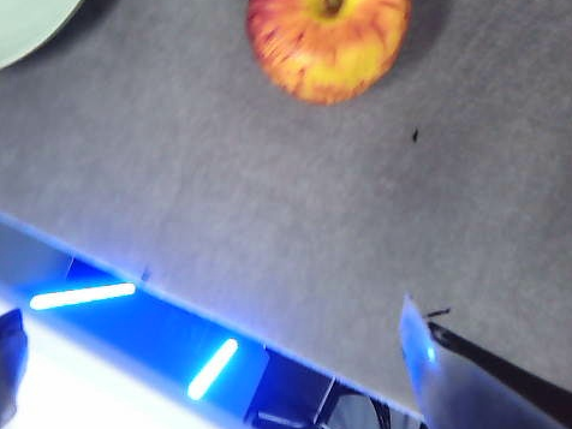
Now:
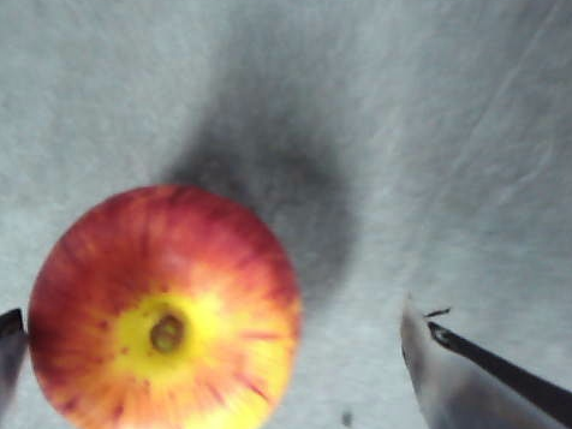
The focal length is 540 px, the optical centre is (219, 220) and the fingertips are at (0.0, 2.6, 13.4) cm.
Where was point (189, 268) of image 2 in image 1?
out of view
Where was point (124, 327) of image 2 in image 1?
out of view
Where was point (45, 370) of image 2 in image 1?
[260, 13]
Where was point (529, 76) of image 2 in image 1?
out of view
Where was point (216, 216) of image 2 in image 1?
out of view
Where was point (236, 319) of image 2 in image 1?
out of view
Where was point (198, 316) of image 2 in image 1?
out of view
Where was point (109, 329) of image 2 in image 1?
out of view
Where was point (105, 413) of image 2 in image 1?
[292, 37]
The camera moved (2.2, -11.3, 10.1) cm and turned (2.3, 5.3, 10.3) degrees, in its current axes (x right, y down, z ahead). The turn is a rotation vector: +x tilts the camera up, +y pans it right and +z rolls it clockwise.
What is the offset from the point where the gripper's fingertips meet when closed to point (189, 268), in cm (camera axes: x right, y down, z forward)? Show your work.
Match in image 1: out of view, so can't triangulate
Depth ≈ 12.3 cm
Right of the camera = (x - centre x) · depth / focal length = (189 - 219) · 12.3 / 540 = -0.7 cm
Down from the camera = (y - centre y) · depth / focal length = (268 - 220) · 12.3 / 540 = 1.1 cm
Offset = (right, down, depth) - fingertips = (-0.7, 1.1, 12.3) - (0.0, 2.6, 13.4) = (-0.7, -1.5, -1.1) cm
Between the fingers? maybe
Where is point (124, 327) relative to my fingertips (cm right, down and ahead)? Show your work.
Match in image 1: out of view, so can't triangulate
Depth ≈ 12.7 cm
Right of the camera = (x - centre x) · depth / focal length = (124 - 219) · 12.7 / 540 = -2.2 cm
Down from the camera = (y - centre y) · depth / focal length = (327 - 220) · 12.7 / 540 = 2.5 cm
Offset = (right, down, depth) - fingertips = (-2.2, 2.5, 12.7) - (0.0, 2.6, 13.4) = (-2.2, -0.1, -0.7) cm
Between the fingers? maybe
